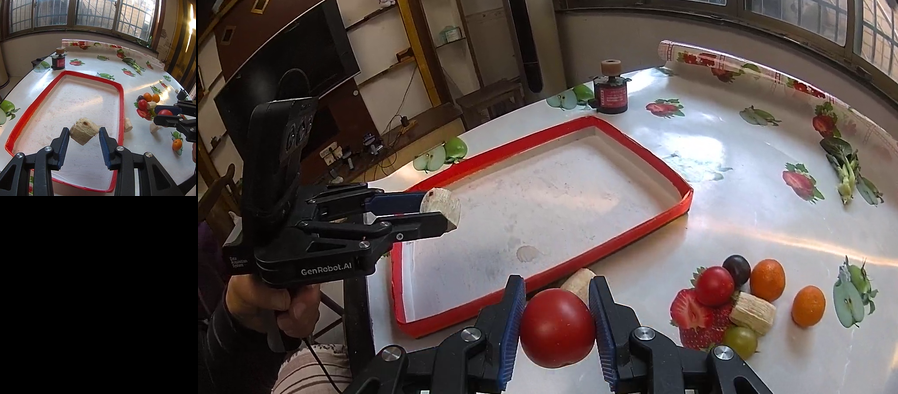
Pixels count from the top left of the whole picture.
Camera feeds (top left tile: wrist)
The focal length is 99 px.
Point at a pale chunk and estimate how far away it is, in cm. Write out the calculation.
Position in the image: (84, 130)
Opposite edges: (75, 141), (91, 121)
Size in the image = sqrt((91 - 75)^2 + (141 - 121)^2) = 26 px
Physical size ≈ 3.2 cm
Depth = focal length * physical size / size in the image = 99 * 3.2 / 26 = 12.2 cm
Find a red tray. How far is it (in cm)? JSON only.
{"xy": [121, 102], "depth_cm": 25.5}
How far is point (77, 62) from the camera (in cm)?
45.6
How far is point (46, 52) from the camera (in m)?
1.322
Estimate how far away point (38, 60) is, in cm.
111.3
